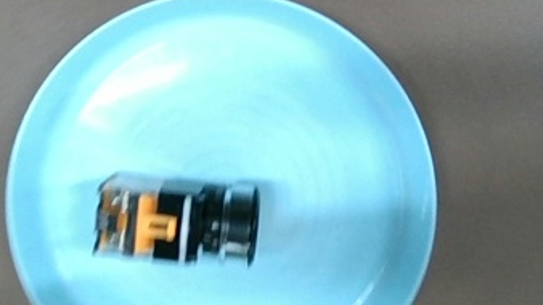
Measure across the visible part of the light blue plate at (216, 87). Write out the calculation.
True size ≈ 18.4 cm
Edges: (31, 108), (412, 298)
Size in the image = √((412 - 31)² + (298 - 108)²) = 426 px
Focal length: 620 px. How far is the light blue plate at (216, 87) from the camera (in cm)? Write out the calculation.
Depth = focal length · true size / size in the image = 620 · 18.4 / 426 = 26.8 cm
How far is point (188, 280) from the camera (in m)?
0.285
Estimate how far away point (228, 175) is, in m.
0.281
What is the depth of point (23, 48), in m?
0.281
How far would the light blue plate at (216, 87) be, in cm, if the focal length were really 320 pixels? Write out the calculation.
Depth = focal length · true size / size in the image = 320 · 18.4 / 426 = 13.8 cm
